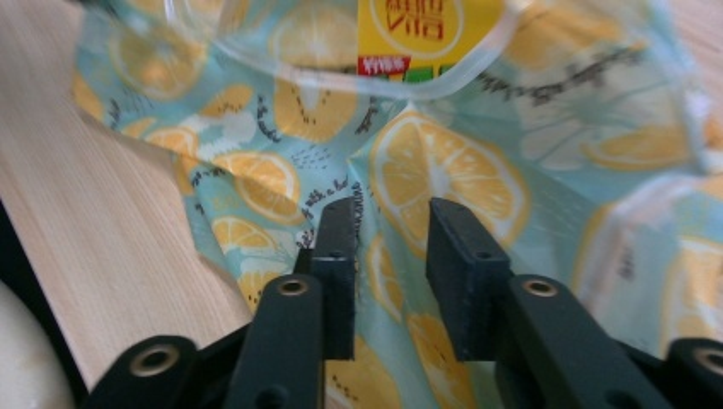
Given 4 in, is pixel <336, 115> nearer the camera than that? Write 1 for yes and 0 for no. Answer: 0
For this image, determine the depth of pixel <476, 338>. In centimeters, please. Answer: The camera is 7.8 cm from pixel <476, 338>.
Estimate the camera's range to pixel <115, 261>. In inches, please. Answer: Somewhere near 7.0 in.
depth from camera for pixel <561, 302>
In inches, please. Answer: It's roughly 2.5 in from the lens.
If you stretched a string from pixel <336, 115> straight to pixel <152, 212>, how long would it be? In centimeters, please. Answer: Around 10.8 cm.
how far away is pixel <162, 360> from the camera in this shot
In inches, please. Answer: About 2.3 in from the camera.
